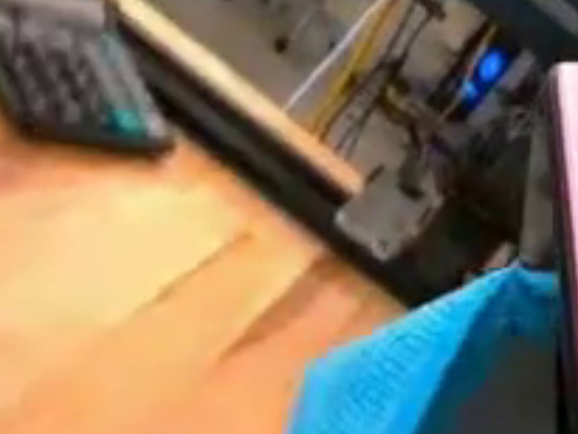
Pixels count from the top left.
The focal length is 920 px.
<question>What distance separates pixel (x=131, y=322) from the camera?
1) 228.9 cm 2) 50.8 cm 3) 107.8 cm</question>
<answer>2</answer>
<question>In this image, which is closer: pixel (x=573, y=362) or pixel (x=88, y=255)?
1) pixel (x=88, y=255) 2) pixel (x=573, y=362)</question>
<answer>2</answer>
<question>the camera and pixel (x=207, y=173) more than 110 cm apart?
1) No 2) Yes</question>
<answer>1</answer>
